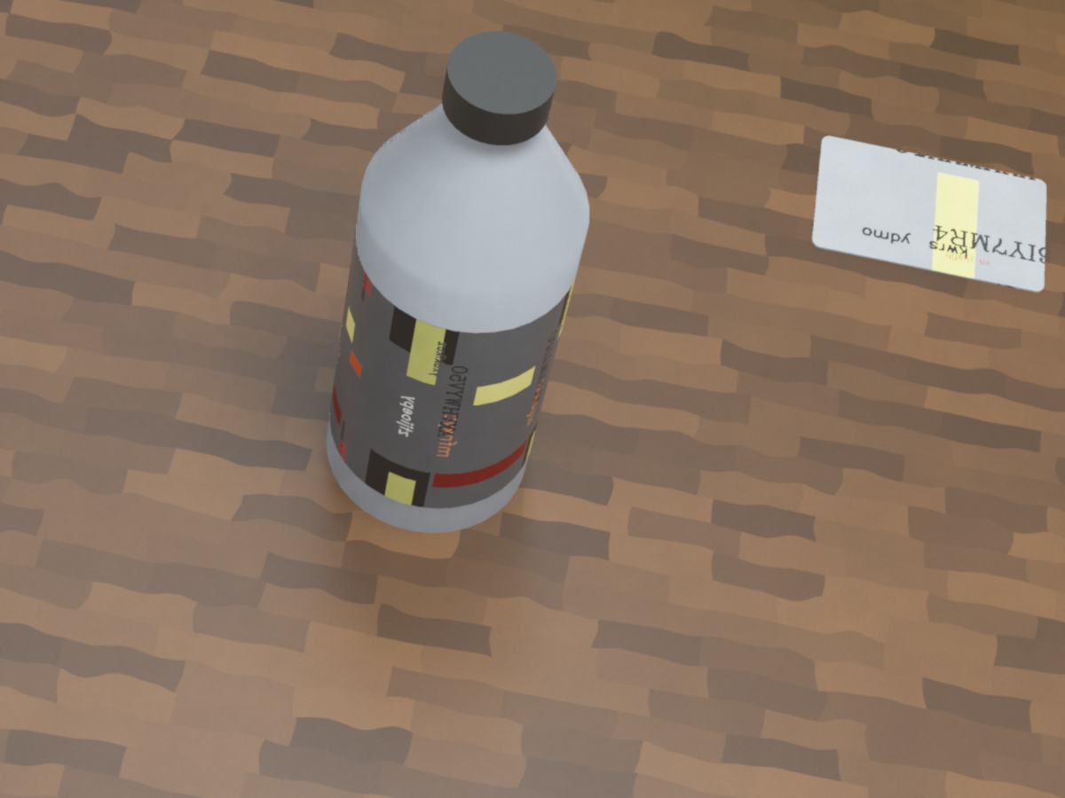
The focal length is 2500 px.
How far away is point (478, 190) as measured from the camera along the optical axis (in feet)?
2.262

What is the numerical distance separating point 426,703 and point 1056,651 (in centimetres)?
20.9

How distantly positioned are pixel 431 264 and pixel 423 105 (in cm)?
22.3

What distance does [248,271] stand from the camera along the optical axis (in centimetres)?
85.7

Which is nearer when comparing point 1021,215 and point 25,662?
point 25,662

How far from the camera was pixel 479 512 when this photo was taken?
806 mm

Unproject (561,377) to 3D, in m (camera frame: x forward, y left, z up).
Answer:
(0.851, -0.010, 0.007)

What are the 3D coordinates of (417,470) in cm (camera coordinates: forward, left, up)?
(77.8, 3.6, -2.2)

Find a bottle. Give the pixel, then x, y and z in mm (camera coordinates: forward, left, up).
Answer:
(457, 295), at (704, 21, 29)

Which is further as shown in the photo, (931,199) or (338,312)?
(931,199)

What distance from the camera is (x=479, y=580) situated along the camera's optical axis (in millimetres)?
800

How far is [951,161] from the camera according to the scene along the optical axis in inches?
36.72

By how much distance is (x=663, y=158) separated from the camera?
2.999 feet

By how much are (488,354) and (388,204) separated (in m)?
0.055

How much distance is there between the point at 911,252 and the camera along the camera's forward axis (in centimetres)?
90.5

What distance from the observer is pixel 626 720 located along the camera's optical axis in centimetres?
77.9

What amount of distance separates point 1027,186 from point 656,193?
0.142 meters
